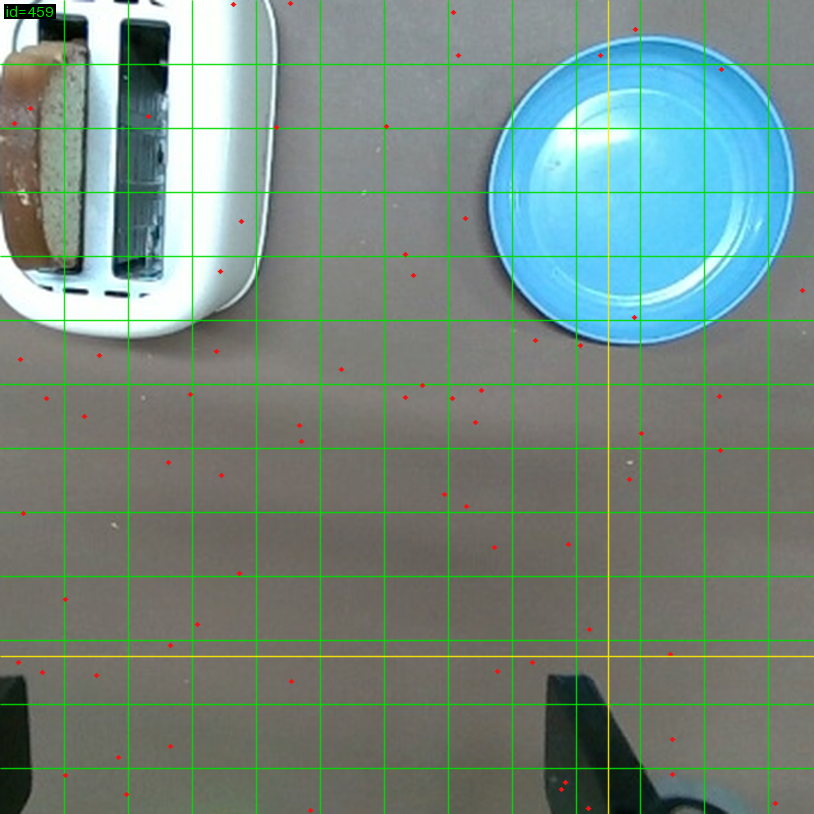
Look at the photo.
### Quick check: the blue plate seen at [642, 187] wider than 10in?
No.

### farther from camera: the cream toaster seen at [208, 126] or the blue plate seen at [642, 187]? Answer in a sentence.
That's the blue plate.

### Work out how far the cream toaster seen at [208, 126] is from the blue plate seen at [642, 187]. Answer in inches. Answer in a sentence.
I'd say 12.0in.

